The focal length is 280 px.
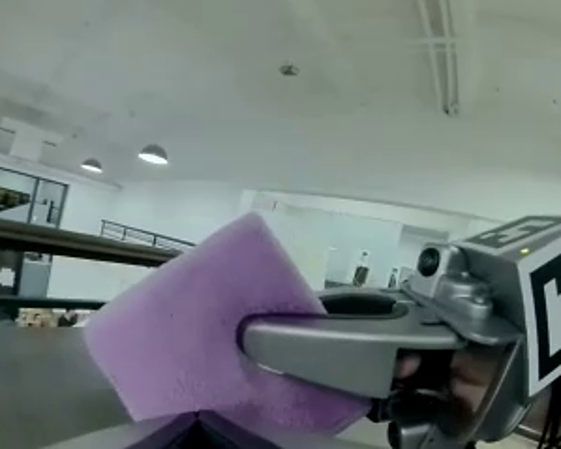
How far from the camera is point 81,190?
18.219 feet

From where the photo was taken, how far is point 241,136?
15.481 feet

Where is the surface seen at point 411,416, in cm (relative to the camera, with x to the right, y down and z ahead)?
(8.3, 10.7, 14.3)

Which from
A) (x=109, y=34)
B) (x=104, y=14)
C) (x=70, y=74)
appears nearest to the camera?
(x=104, y=14)

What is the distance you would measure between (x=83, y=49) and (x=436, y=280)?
4817 mm

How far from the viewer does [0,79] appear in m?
3.17

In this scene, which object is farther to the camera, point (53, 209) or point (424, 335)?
point (53, 209)

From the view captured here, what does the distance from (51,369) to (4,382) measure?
0.11 m

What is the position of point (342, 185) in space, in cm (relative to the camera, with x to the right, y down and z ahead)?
(83.5, -53.1, 392.3)

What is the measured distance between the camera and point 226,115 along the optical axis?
15.656 ft

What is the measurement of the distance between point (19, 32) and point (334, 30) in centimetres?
394.3

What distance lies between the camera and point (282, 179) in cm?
431.8

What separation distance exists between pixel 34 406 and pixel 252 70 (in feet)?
13.69

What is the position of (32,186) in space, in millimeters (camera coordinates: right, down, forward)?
(-5520, -1082, 4885)

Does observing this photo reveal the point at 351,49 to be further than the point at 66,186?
No

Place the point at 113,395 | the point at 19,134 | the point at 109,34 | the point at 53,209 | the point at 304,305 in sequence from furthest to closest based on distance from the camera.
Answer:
the point at 53,209, the point at 19,134, the point at 109,34, the point at 113,395, the point at 304,305

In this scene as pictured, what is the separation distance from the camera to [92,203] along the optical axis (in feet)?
18.77

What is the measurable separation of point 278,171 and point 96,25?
322.0 centimetres

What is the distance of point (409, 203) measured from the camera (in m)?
3.50

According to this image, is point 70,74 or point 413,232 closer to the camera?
point 70,74

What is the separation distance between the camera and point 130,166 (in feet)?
18.77

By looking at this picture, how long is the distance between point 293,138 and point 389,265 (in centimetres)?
269.5

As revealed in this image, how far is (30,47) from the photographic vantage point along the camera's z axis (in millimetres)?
2772
